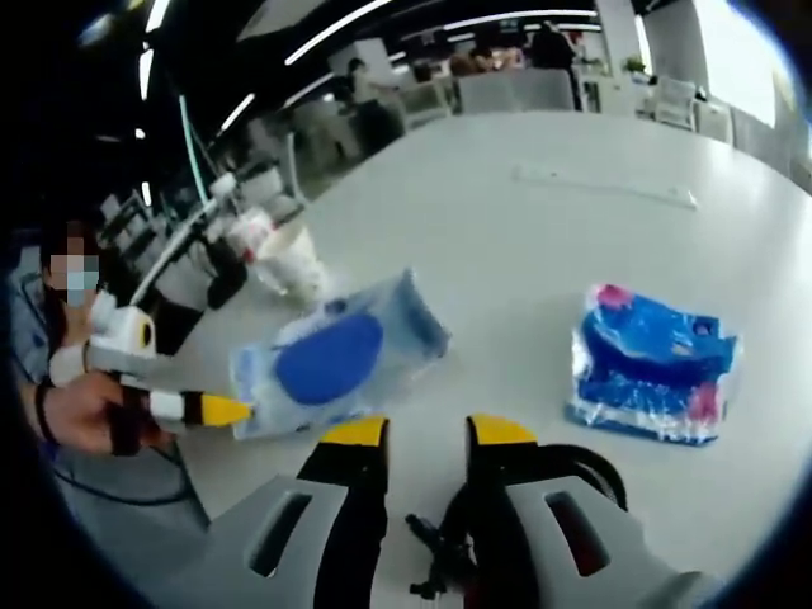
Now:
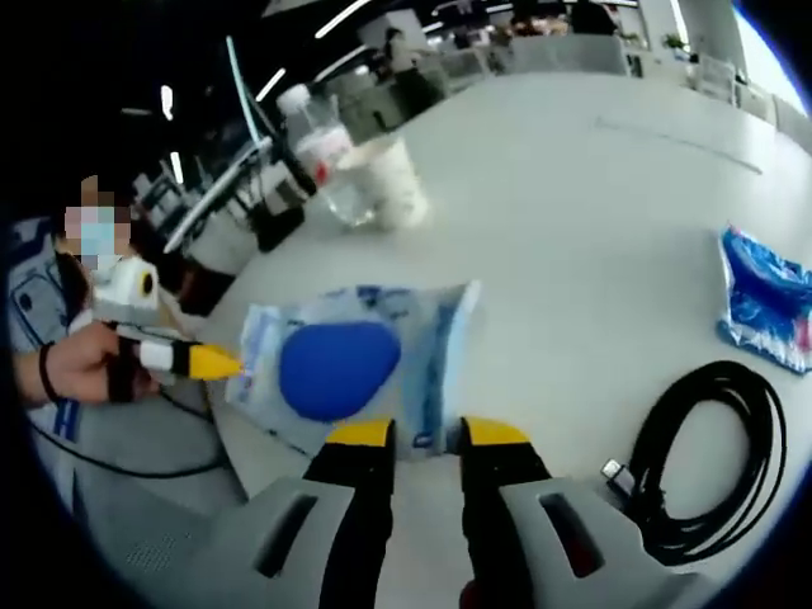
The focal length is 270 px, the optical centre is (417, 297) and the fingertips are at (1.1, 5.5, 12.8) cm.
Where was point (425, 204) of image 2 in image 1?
[329, 282]
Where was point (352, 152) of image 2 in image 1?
[270, 236]
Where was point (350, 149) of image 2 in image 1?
[270, 232]
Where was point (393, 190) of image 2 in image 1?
[300, 275]
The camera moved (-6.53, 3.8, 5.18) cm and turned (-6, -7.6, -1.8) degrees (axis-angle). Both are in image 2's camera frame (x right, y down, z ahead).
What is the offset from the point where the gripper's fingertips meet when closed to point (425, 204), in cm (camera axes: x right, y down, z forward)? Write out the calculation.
Match in image 1: (329, 282)
Lens distortion: small
Corrected for the turn = (329, 282) rotated by (6, 7.6, 1.8) degrees = (367, 252)
Disparity in x = 367 - 425 = -58 px
Pixels from centre = 367 - 417 = -50 px
Depth = (focal length * move right - pixels from centre * move ahead) / disparity = (270 * (-6.53) - (-50) * 5.18) / (-58) = (-1763.1 - (-259)) / (-58) = -1504.1 / (-58) = 25.9 cm
Right of the camera ~ 0.8 cm
Down from the camera ~ -9.3 cm
From the fingertips = (right, down, depth) - fingertips = (0.8, -9.3, 25.9) - (1.1, 5.5, 12.8) = (-0.3, -14.8, 13.1) cm
Is that point where the fingertips would close? no
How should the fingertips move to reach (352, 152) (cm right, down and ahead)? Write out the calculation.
Match in image 1: (270, 236)
Lens distortion: too large to triangulate
Depth ~ 23.8 cm
Right of the camera ~ -6.6 cm
Down from the camera ~ -14.6 cm
From the fingertips = (right, down, depth) - fingertips = (-6.6, -14.6, 23.8) - (1.1, 5.5, 12.8) = (-7.7, -20.1, 11.0) cm
Is that point where the fingertips would close? no
